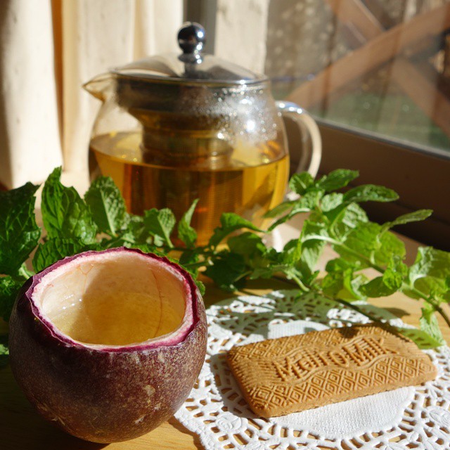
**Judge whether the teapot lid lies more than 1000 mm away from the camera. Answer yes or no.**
no

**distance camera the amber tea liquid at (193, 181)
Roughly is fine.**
roughly 514 mm

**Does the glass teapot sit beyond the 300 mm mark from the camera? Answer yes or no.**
yes

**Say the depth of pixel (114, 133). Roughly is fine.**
roughly 565 mm

